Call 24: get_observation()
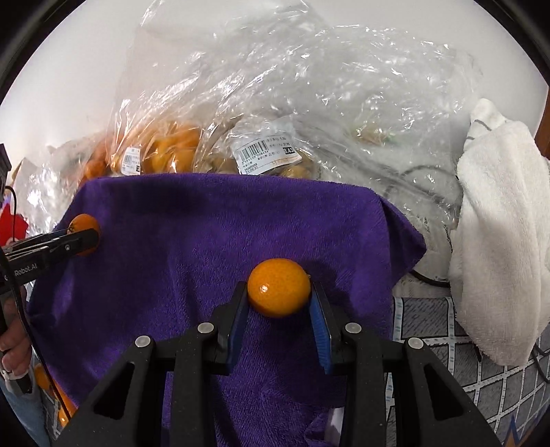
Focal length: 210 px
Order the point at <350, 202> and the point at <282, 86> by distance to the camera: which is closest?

point at <350, 202>

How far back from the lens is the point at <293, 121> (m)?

0.16

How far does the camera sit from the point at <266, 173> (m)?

0.16

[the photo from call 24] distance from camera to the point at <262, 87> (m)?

0.17

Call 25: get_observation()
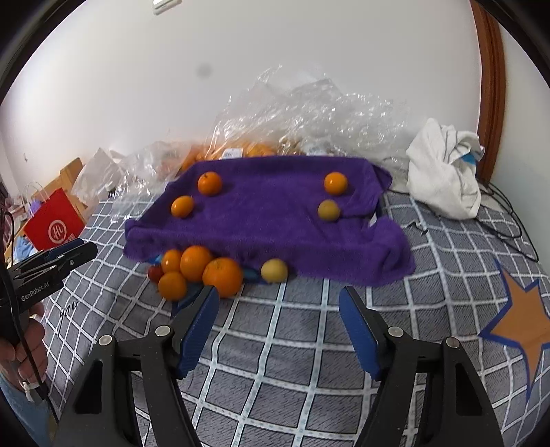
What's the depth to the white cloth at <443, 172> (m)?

0.22

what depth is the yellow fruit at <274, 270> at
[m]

0.20

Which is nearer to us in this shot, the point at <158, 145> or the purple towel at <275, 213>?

purple towel at <275, 213>

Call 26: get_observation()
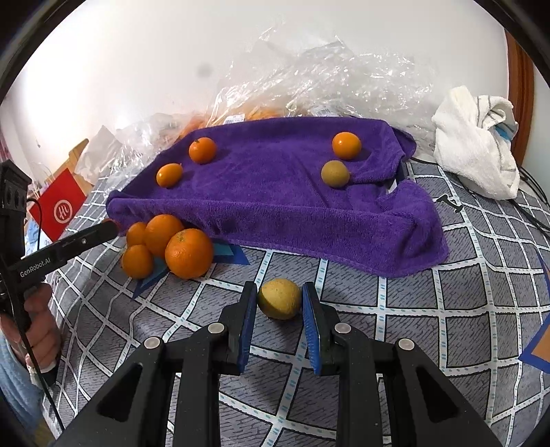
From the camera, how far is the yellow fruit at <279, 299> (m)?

0.11

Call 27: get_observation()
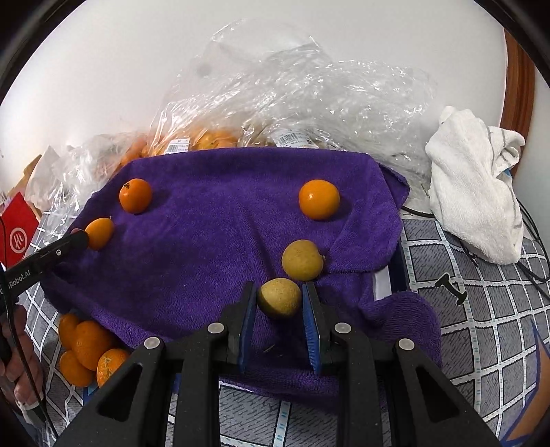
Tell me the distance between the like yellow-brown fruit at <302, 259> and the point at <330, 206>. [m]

0.06

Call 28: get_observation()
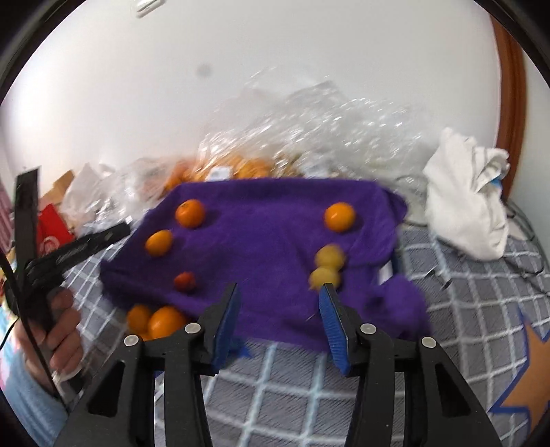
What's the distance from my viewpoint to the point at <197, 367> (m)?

0.06

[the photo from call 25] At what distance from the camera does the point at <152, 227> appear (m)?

0.28

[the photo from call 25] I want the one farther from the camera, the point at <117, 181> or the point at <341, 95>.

point at <117, 181>

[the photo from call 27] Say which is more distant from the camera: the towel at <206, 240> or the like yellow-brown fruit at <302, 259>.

towel

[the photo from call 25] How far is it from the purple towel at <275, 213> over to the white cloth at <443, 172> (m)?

0.25

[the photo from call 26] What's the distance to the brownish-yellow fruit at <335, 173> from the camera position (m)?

0.18

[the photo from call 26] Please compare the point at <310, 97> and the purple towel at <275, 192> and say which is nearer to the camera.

purple towel at <275, 192>

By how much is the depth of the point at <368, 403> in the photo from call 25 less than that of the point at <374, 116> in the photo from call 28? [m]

0.17

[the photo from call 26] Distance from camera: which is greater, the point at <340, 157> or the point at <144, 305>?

point at <340, 157>

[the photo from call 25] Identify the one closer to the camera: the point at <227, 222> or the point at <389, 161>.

point at <227, 222>

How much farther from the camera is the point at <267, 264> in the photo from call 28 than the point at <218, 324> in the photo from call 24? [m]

0.15

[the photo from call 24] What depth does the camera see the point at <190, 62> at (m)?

0.17

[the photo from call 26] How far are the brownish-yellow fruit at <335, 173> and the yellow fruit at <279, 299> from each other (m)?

0.13

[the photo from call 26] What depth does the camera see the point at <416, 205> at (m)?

0.12

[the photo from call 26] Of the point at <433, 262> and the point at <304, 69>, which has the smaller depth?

point at <433, 262>

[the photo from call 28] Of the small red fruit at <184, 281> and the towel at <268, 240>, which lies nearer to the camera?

small red fruit

